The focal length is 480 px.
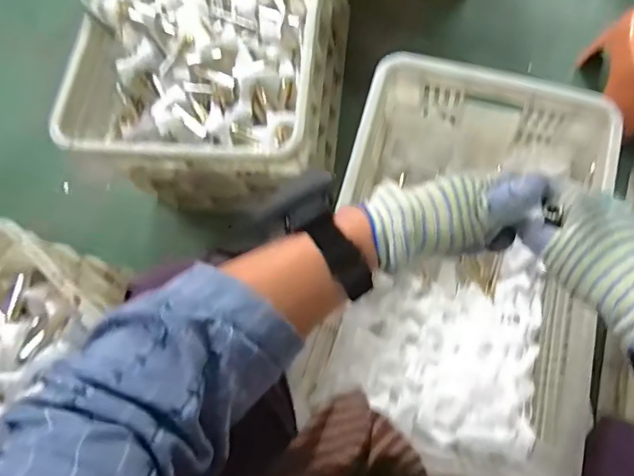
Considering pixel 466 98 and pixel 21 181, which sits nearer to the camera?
pixel 466 98

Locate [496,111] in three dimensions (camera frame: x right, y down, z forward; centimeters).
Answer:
(29.1, -20.4, 72.4)

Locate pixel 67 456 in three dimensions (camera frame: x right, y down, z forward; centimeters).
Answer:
(-12.3, 11.1, 29.0)

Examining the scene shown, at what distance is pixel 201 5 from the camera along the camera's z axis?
2.491 ft

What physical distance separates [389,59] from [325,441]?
0.492 meters

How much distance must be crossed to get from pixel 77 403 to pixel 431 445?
0.512 meters

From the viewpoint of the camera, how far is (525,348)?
28.56 inches

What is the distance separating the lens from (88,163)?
1010 mm

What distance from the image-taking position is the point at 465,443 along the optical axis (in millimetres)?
666

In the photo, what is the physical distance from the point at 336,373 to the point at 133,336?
0.415 m

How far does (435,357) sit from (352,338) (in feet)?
0.432

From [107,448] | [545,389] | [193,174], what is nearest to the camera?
[107,448]

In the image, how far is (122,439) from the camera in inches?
12.21

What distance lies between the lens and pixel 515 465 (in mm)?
666

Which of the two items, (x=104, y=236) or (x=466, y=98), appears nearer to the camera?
(x=466, y=98)

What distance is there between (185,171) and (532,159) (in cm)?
55.5

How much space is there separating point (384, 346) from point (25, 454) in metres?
0.526

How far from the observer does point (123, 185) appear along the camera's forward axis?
102.3cm

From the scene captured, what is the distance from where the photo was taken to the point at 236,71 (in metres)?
0.751

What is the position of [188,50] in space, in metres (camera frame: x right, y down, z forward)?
(-0.183, -0.282, 0.755)

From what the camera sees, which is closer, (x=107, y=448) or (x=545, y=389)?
(x=107, y=448)

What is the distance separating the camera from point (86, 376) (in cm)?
33.1

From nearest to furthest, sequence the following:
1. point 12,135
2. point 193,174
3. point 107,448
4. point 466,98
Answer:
point 107,448 < point 466,98 < point 193,174 < point 12,135
